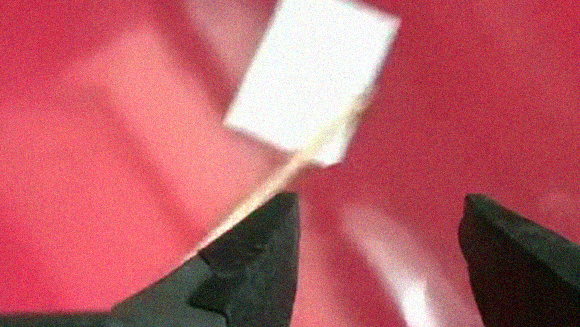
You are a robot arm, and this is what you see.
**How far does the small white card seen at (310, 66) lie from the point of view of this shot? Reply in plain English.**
The distance between the lens and the small white card seen at (310, 66) is 10.1 inches.

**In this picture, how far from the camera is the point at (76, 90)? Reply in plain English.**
Looking through the camera, the point at (76, 90) is about 10.9 inches away.

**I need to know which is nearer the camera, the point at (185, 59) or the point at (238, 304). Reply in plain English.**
Comparing the point at (185, 59) with the point at (238, 304), the nearer to the camera is the point at (238, 304).

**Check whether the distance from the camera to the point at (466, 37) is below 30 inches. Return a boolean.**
true

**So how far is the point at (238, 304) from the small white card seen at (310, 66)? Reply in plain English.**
Measured in 3D, the distance from the point at (238, 304) to the small white card seen at (310, 66) is 8.0 inches.

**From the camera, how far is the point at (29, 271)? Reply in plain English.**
The camera sees the point at (29, 271) at a depth of 11.1 inches.

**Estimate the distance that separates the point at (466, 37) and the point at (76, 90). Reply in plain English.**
The 3D distance between the point at (466, 37) and the point at (76, 90) comes to 8.5 inches.

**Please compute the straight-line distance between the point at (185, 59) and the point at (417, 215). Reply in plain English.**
Measured point to point, the point at (185, 59) and the point at (417, 215) are 6.0 inches apart.

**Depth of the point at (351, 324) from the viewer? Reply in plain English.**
In camera coordinates, the point at (351, 324) has a depth of 10.7 inches.

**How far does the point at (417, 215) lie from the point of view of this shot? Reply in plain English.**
The point at (417, 215) sits 10.5 inches from the camera.

